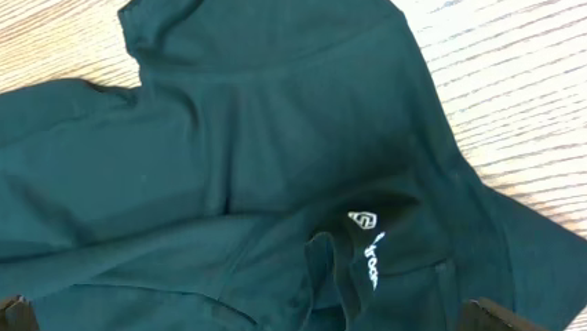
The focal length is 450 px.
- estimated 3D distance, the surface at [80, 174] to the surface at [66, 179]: 14 mm
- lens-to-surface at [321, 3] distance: 333 mm
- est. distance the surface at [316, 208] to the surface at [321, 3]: 153 mm
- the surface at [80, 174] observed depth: 363 mm
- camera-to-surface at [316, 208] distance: 338 mm
